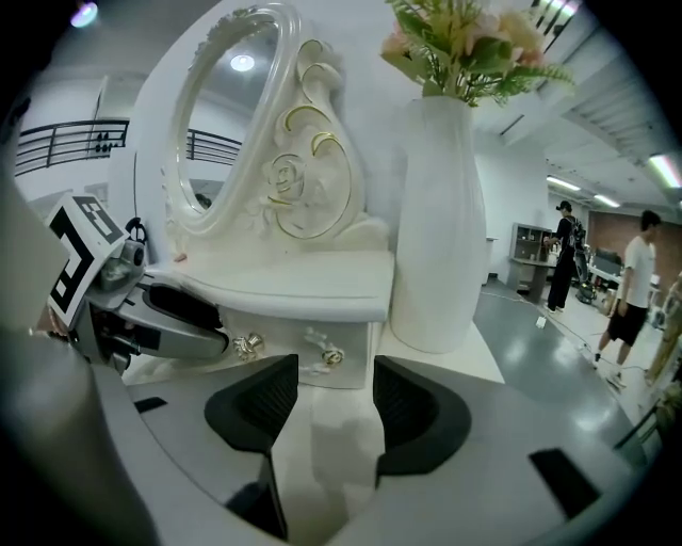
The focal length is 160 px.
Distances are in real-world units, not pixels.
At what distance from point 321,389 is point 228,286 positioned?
4.16 inches

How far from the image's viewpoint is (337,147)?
0.15 m

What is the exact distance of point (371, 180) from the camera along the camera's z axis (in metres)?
0.19

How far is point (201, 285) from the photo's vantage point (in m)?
0.12

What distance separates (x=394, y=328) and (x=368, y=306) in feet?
0.38

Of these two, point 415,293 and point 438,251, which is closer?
point 438,251

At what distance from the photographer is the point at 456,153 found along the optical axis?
0.10 meters

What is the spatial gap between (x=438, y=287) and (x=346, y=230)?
118 mm

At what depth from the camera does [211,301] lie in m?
0.11

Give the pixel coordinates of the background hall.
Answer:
(639, 289)

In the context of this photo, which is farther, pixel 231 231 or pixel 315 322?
pixel 231 231

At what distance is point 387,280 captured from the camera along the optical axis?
0.10 metres

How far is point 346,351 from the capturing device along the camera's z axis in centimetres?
9.6

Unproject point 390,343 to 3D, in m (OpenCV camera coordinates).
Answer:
(0.059, 0.075, 0.168)

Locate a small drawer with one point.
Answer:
(304, 368)

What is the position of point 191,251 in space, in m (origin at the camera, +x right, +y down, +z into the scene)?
(-0.399, -0.072, 0.350)

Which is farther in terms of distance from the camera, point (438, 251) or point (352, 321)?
point (438, 251)

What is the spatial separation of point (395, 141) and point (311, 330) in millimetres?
239

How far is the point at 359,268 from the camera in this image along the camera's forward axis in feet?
0.38
